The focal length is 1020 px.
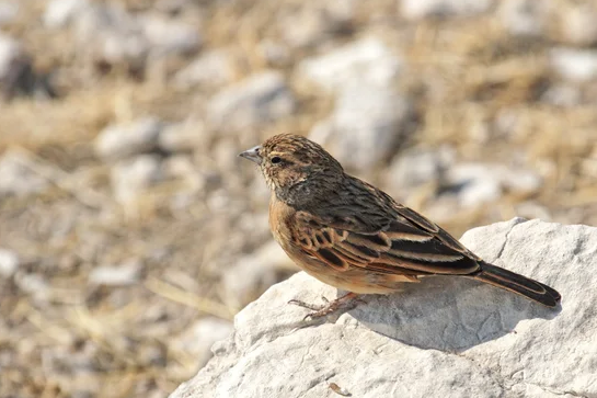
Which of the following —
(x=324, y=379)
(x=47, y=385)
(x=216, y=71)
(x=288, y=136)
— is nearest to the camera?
(x=324, y=379)

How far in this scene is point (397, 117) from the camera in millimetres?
9853

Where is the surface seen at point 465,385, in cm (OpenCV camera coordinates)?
(77, 86, 473)

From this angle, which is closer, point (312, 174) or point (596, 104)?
point (312, 174)

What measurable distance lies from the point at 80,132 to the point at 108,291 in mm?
2503

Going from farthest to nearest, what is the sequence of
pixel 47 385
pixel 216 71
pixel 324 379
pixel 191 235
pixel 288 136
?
pixel 216 71 → pixel 191 235 → pixel 47 385 → pixel 288 136 → pixel 324 379

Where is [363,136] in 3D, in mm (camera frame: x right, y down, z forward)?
(604, -583, 9566)

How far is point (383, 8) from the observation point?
1211 cm

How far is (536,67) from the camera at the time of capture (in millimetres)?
10368

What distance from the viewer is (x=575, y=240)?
5.18 meters

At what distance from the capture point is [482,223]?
8673 millimetres

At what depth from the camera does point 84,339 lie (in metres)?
8.01

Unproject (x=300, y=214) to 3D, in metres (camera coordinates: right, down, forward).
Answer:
(0.01, 0.08, 5.65)

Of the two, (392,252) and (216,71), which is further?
(216,71)

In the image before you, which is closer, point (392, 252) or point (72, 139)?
point (392, 252)

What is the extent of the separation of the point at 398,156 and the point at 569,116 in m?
1.75

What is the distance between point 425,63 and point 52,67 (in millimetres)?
4275

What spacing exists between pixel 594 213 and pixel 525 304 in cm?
391

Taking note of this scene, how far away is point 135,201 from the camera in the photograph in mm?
9554

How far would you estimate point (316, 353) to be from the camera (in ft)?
16.7

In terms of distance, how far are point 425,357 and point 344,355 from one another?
1.41ft

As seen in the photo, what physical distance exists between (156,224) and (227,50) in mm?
2940

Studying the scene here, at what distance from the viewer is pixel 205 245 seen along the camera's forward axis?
8.99 meters
